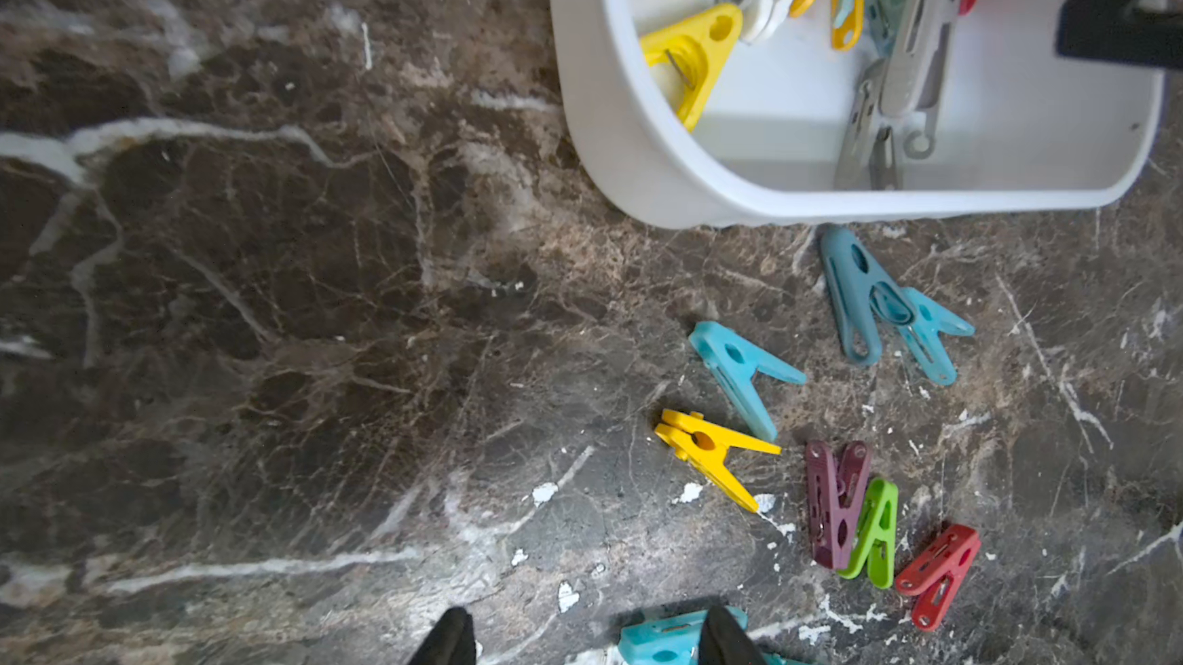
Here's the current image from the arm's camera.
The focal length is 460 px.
When passing the teal clothespin at (733, 357) over to the coral clothespin at (932, 578), does the object travel rightward in the photo? Answer: yes
For someone opposite the camera, to bring the yellow clothespin at (701, 442) closer to the coral clothespin at (932, 578), should I say move it to your right or left? Answer: left
